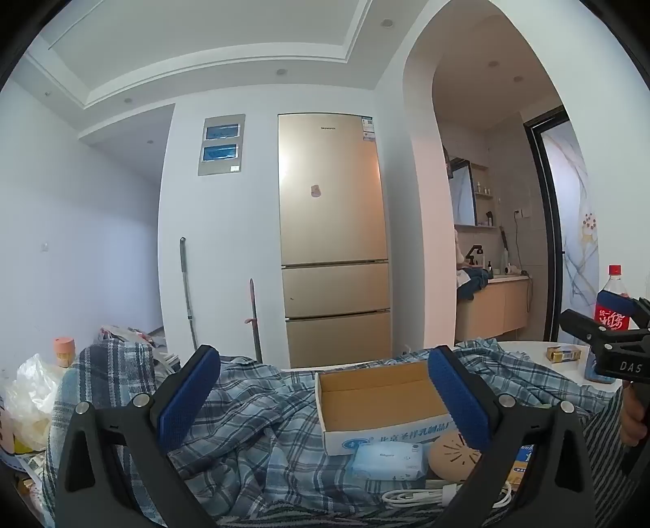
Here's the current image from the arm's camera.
the surface at (x=398, y=250) depth (from camera) - 1.66 metres
range delta the surface at (x=402, y=283) minus the surface at (x=343, y=224) - 0.44 metres
distance camera to the surface at (x=254, y=66) - 1.34 metres
